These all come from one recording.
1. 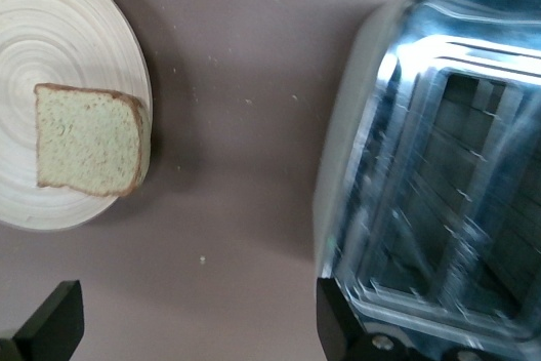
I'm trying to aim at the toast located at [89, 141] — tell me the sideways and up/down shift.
left by 13.3 centimeters and up by 2.9 centimeters
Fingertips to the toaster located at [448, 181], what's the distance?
approx. 16.9 centimeters
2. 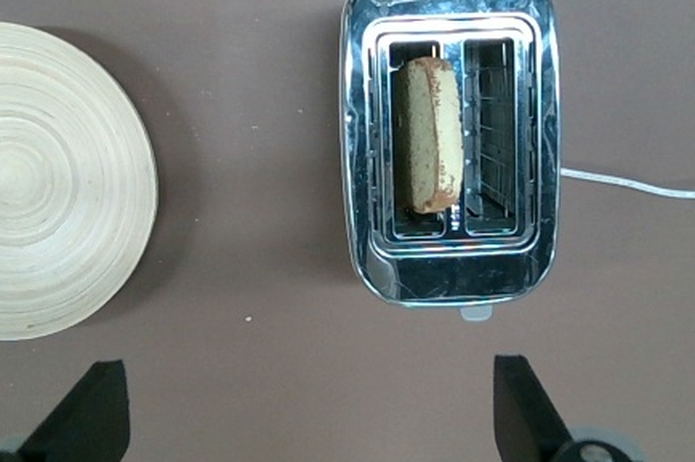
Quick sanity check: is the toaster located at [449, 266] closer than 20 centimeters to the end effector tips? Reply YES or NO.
NO
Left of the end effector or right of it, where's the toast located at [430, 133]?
right
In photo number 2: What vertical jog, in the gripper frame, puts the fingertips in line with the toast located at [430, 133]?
up by 3.7 centimeters
